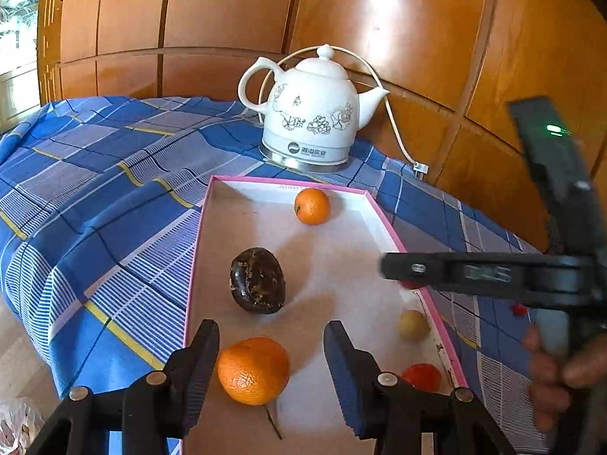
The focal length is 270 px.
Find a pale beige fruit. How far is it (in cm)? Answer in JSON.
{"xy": [413, 324], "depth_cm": 18.8}
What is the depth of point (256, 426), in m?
0.14
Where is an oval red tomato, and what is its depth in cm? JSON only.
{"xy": [422, 376], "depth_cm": 15.1}
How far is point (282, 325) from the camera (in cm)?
19.5
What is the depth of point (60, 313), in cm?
15.7
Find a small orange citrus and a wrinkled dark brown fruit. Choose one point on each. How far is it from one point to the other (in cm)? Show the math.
Small orange citrus: at (251, 368), depth ≈ 13.2 cm
Wrinkled dark brown fruit: at (256, 273), depth ≈ 18.3 cm
Gap across the image ≈ 4.6 cm
Depth gap = 18.3 − 13.2 = 5.1 cm
Straight-line distance = √(gap across the image² + depth gap²) = √(4.6² + 5.1²) = 6.9 cm
